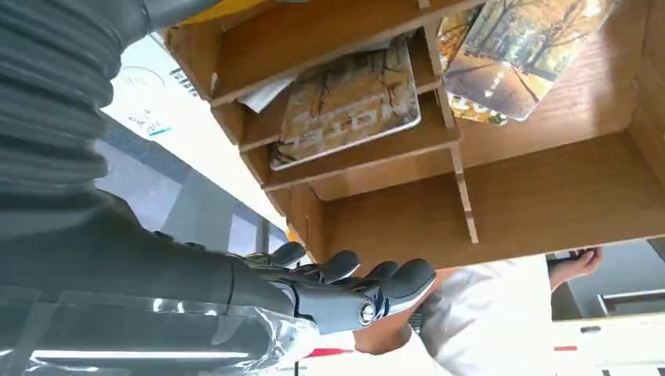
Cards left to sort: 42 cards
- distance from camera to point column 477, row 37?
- 171 mm
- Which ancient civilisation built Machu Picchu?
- Machu Picchu was built by the Inca in the 15th century.
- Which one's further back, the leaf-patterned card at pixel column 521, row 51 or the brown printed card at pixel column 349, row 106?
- The leaf-patterned card
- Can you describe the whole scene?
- A dark robotic hand reaches in from the left beside a brown, wood-look unit divided into compartments. Some printed cards or booklets with autumn tree pictures sit in the compartments. Behind it, a person in a white top is partly visible in a bright room.
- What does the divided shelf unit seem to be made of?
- Wood or a wood-like board
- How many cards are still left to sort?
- 42 cards
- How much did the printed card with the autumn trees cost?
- The photo doesn't show a price, so I can't tell what it cost.
